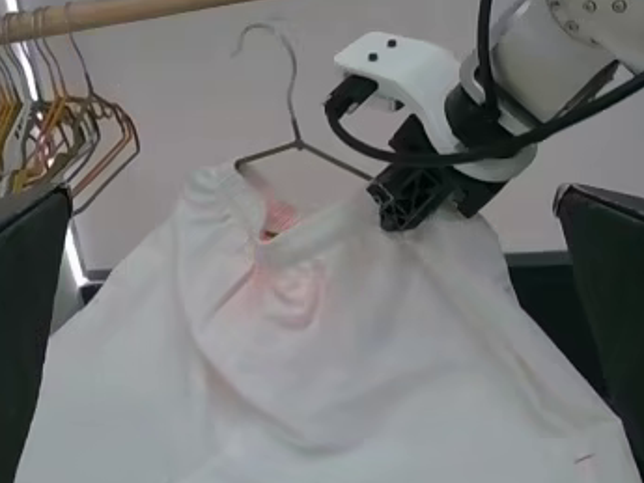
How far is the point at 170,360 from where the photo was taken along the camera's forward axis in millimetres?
537

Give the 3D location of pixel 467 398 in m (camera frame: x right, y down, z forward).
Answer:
(0.092, 0.099, 0.491)

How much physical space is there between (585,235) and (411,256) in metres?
0.40

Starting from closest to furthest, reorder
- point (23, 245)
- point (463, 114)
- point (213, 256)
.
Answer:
1. point (23, 245)
2. point (463, 114)
3. point (213, 256)

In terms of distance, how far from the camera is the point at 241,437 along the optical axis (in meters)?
0.50

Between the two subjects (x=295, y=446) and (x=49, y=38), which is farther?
(x=49, y=38)

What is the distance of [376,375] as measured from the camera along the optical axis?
0.50m

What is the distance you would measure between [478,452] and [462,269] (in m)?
0.11

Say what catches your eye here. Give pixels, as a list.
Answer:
- wire hanger [294, 122]

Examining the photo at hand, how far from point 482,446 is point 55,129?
1.649 feet

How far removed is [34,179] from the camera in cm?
64.5

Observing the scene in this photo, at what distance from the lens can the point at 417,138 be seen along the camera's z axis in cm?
43.1

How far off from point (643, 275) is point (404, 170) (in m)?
0.36

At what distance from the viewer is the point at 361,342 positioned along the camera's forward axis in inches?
19.93

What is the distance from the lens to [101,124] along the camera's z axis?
2.696 ft

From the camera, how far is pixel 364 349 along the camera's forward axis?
0.51m

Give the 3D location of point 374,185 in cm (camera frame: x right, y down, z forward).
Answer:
(3.2, -3.6, 46.8)

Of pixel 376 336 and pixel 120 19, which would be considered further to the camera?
pixel 120 19
